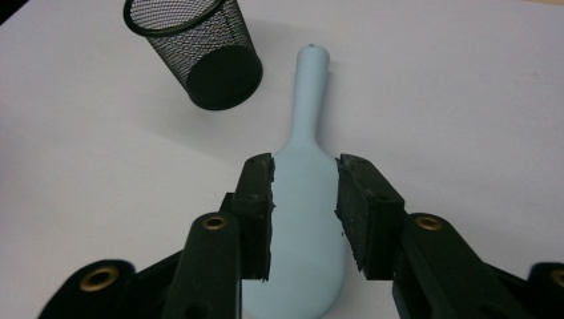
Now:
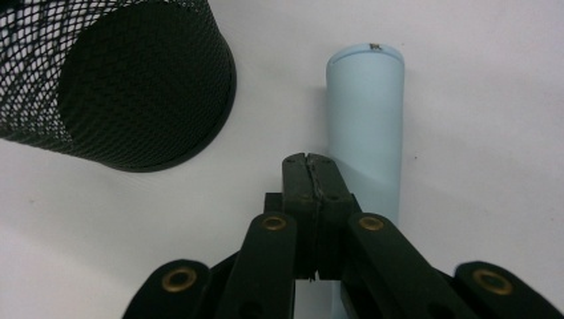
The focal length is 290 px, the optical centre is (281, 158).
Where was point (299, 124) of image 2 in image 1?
[290, 87]
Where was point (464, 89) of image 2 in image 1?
[368, 67]
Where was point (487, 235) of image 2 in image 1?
[376, 125]
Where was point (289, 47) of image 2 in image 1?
[287, 58]
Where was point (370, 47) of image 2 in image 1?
[309, 45]
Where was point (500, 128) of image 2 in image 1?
[385, 81]
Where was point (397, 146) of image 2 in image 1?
[323, 81]
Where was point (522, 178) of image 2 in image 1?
[395, 101]
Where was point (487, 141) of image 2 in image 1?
[379, 87]
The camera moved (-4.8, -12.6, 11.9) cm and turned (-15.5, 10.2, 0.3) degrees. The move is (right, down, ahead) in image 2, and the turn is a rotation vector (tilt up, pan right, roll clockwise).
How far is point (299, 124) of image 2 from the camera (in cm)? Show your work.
Match in image 1: (290, 87)
Lens distortion: small
Without the rotation = (290, 87) rotated by (15.5, -10.2, -0.3) degrees = (235, -6)
Shift in y = -6 - 124 = -130 px
Pixels from centre = -6 - 158 = -164 px
Depth = (focal length * move down - pixels from centre * move ahead) / shift = (290 * (-12.6) - (-164) * 11.9) / (-130) = (-3654 - (-1951.6)) / (-130) = -1702.4 / (-130) = 13.1 cm
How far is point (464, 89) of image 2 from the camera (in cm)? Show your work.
Match in image 1: (368, 67)
Lens distortion: small
Without the rotation = (368, 67) rotated by (15.5, -10.2, -0.3) degrees = (321, -24)
Shift in x = 321 - 464 = -143 px
Pixels from centre = 321 - 281 = 40 px
Depth = (focal length * move right - pixels from centre * move ahead) / shift = (290 * (-4.8) - 40 * 11.9) / (-143) = (-1392 - 476) / (-143) = -1868 / (-143) = 13.1 cm
